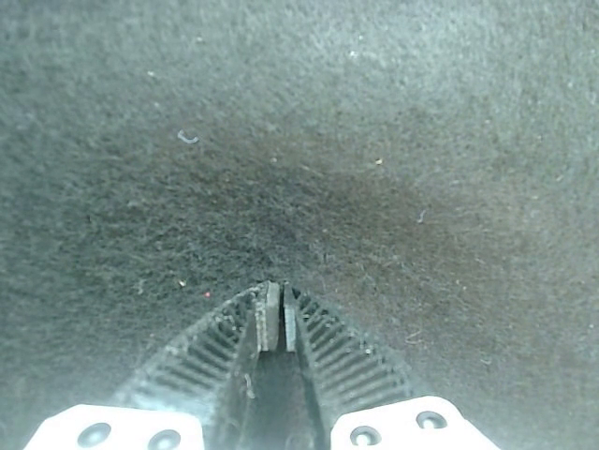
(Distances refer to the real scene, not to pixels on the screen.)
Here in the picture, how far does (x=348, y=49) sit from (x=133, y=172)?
6.8cm

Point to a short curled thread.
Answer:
(188,141)

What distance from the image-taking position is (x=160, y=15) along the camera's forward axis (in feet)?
0.359

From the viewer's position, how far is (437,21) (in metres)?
0.103

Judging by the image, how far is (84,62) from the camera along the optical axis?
0.117 metres

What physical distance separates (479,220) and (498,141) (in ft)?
0.070

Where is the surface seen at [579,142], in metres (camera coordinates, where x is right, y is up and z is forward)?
(0.072, 0.019, 0.108)

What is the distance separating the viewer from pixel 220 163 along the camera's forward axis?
122 millimetres

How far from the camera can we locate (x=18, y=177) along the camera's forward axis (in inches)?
4.80

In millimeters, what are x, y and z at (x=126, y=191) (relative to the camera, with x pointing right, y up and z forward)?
(-48, 8, 123)

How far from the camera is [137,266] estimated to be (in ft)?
0.411

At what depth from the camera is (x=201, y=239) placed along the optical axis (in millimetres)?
125

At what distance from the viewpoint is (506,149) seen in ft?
0.351

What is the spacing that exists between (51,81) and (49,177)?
0.027 meters

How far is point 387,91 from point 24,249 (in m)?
0.110
